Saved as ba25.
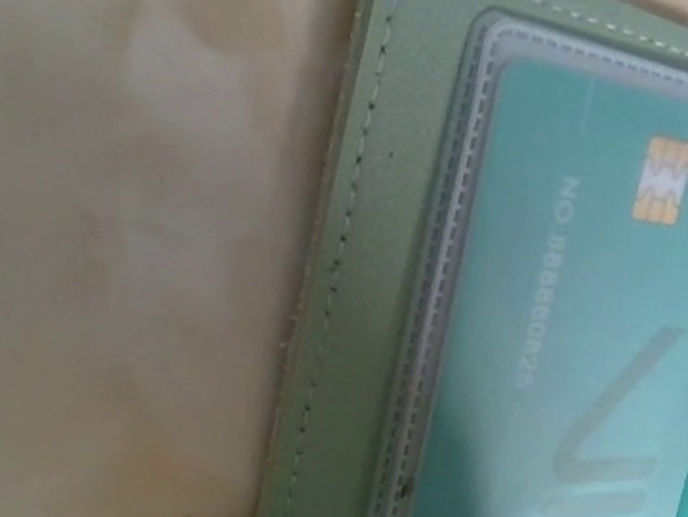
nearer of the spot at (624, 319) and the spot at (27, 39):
spot at (27, 39)
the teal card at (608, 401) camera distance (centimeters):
10.2
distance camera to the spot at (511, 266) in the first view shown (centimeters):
9.1
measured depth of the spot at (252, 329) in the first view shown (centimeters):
8.9
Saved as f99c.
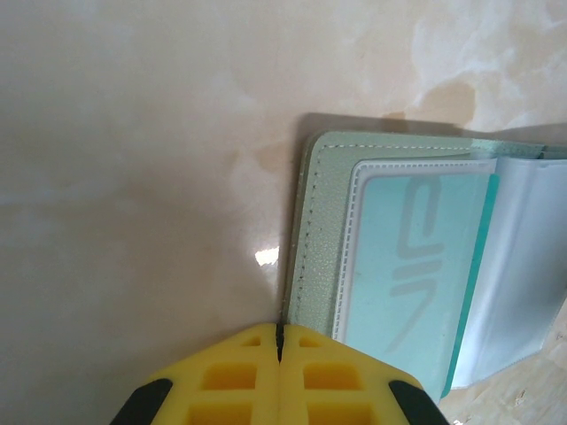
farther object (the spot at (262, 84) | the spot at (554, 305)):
spot at (554, 305)
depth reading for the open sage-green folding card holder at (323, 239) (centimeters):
8.7
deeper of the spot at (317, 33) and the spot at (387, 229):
spot at (387, 229)
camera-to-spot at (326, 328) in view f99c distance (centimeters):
9.6
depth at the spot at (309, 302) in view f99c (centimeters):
9.1
